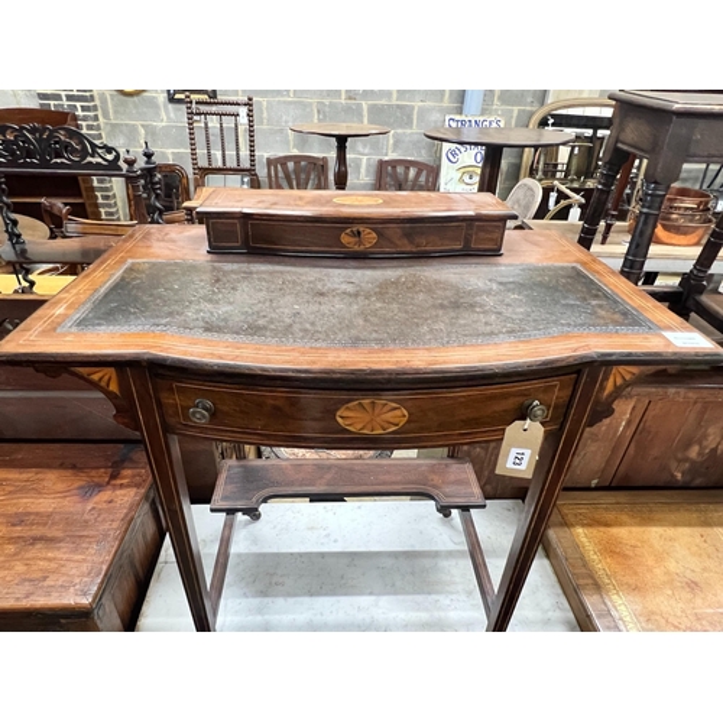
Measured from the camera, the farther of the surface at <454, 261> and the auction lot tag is the surface at <454, 261>.
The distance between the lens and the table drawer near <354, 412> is ninety-one centimetres.
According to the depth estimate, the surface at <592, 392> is ninety-three centimetres from the camera.
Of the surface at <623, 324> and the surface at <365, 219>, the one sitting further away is the surface at <365, 219>.
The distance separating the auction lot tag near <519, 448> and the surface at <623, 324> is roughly twenty-three centimetres.
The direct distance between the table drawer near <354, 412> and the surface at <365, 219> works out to thirty-five centimetres.
